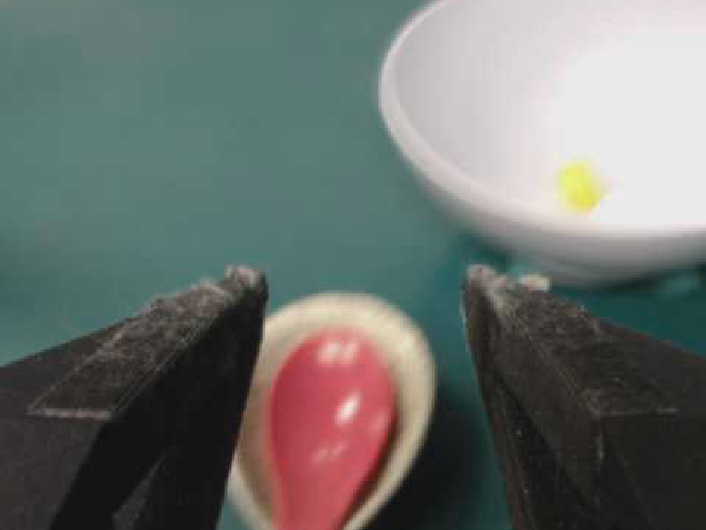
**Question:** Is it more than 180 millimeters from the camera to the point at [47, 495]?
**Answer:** No.

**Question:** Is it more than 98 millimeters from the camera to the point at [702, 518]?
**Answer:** No.

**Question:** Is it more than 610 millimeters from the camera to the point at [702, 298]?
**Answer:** No.

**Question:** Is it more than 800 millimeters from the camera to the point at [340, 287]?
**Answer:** No.

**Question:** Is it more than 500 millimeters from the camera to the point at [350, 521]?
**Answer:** No.

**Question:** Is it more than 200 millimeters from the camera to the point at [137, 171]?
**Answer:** Yes.

